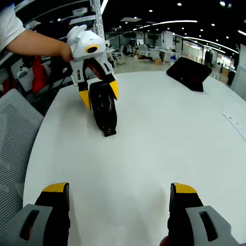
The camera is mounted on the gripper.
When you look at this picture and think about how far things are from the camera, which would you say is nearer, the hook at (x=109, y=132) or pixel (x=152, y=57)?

The hook at (x=109, y=132)

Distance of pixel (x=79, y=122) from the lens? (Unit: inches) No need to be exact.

10 inches

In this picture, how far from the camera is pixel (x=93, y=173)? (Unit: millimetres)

153 millimetres

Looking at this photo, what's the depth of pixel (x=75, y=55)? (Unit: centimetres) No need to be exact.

19 centimetres

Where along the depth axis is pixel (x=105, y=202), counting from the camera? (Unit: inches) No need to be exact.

5 inches

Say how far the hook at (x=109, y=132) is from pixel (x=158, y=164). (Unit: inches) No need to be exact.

4 inches

